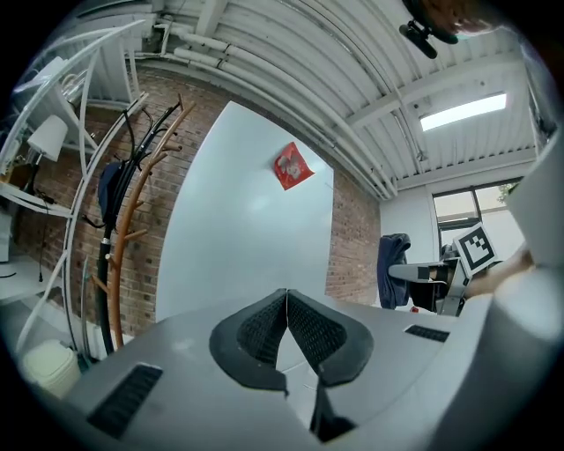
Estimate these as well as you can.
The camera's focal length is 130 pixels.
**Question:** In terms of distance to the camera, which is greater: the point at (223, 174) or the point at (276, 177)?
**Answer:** Probably the point at (276, 177).

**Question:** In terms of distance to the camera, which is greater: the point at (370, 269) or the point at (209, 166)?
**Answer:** Probably the point at (370, 269).

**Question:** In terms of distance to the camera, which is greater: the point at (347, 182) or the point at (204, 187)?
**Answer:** Probably the point at (347, 182).

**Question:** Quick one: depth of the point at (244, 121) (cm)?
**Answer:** Its depth is about 34.1 cm.

